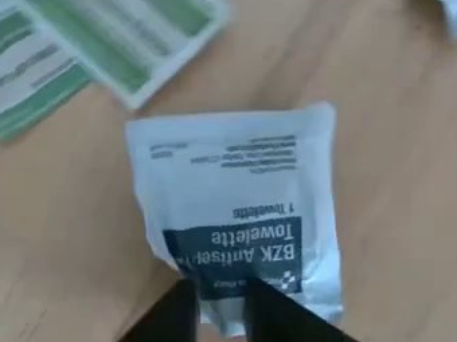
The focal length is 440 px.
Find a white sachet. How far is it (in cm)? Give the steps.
Pixel: (242, 211)
Edges: (145, 230), (334, 215)
Size in pixels = √((334 - 145)² + (230 - 215)²) = 190 px
Actual size ≈ 4.1 cm
Distance from the camera = focal length × actual size / size in pixels = 440 × 4.1 / 190 = 9.5 cm
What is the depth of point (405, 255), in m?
0.099
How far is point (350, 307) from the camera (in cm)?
10.0
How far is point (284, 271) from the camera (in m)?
0.093
